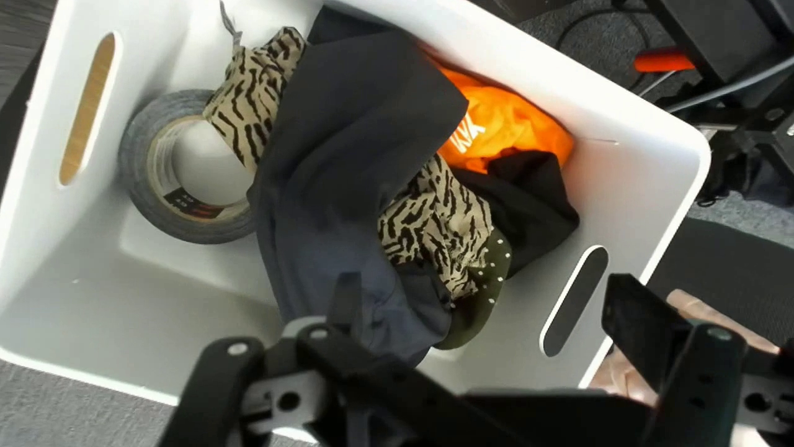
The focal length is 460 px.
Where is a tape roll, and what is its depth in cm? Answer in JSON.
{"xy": [142, 167], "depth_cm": 34.1}
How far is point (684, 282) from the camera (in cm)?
53.7
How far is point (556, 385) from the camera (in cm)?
34.8
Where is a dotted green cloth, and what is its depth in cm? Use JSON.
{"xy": [481, 305], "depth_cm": 37.4}
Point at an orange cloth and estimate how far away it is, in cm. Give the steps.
Location: (528, 128)
Edges: (480, 171), (510, 92)
Span in pixels = √((510 - 480)² + (171 - 92)²) = 85 px
Actual span ≈ 6.9 cm
Depth = focal length × actual span / span in pixels = 460 × 6.9 / 85 = 37.3 cm
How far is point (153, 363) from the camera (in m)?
0.332
